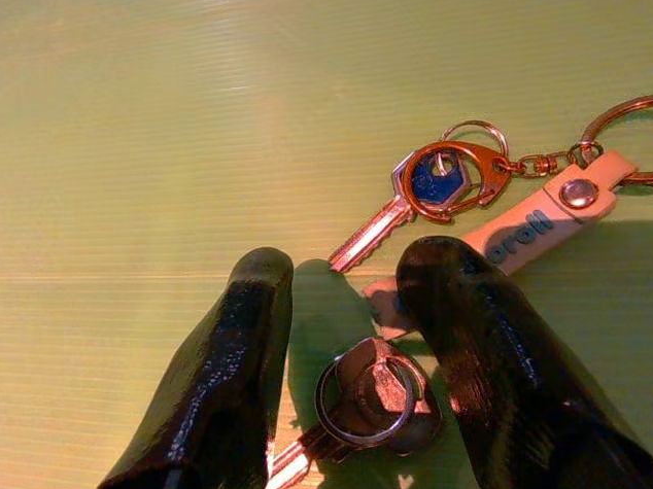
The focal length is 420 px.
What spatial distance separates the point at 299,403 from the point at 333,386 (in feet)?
0.047

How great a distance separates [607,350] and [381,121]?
0.271 feet

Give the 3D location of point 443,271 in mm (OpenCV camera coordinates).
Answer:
(23, 5, 81)

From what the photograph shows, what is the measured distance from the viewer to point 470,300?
70 millimetres

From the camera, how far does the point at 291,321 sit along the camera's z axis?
102 mm

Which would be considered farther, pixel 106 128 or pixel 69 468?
pixel 106 128

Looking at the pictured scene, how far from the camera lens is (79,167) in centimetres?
15.0

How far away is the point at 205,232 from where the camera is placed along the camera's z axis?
128 millimetres

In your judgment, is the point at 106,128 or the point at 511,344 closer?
the point at 511,344

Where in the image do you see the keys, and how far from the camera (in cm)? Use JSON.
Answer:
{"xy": [430, 203], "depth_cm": 10.6}

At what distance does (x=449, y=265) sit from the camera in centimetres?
8.1

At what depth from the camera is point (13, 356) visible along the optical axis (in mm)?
130

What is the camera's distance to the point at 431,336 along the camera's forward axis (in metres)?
0.084

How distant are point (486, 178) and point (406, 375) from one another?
0.054 metres

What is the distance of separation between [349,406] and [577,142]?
86mm

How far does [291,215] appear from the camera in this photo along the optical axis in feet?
0.402

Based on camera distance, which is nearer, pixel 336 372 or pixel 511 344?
pixel 511 344

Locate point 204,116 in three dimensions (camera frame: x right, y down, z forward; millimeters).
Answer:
(-42, -44, 143)
